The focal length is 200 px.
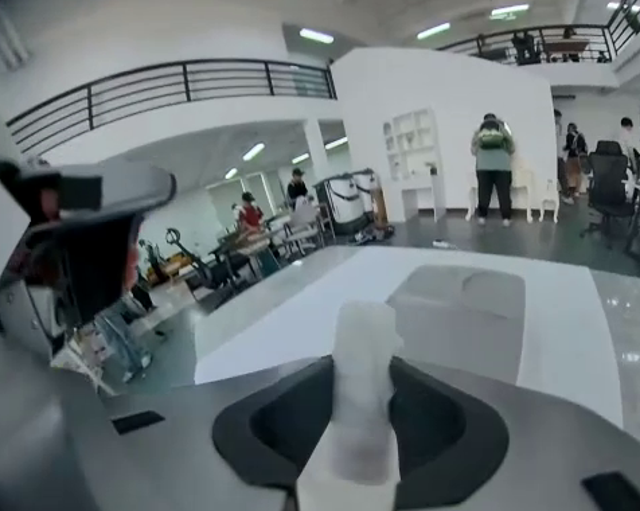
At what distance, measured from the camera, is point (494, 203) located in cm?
261.4

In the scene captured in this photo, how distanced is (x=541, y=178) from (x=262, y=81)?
5136mm

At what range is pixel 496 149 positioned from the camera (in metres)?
1.901

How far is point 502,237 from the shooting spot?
1879 mm

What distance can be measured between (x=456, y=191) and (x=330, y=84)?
3.847 meters

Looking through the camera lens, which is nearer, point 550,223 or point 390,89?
point 550,223

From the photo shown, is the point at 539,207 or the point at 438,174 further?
the point at 438,174

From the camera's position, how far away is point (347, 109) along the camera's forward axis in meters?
3.916

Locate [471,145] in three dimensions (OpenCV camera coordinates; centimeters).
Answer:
(217.6, -169.9, 230.2)

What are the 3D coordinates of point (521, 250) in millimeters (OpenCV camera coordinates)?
(2107, -66, 1514)

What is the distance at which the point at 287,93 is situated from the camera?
3.577m

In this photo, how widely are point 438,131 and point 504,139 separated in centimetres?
117.1

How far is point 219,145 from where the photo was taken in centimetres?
413.5

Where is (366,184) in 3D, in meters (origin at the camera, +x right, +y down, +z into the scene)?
(0.890, -1.423, 3.881)

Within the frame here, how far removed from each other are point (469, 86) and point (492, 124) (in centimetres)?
82.9

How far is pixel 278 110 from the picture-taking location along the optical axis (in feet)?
11.205

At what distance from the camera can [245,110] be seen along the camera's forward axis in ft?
10.133

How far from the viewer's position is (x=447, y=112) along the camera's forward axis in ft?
8.248

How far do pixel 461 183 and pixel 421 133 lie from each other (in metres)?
1.142

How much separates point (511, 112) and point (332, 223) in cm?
355.5
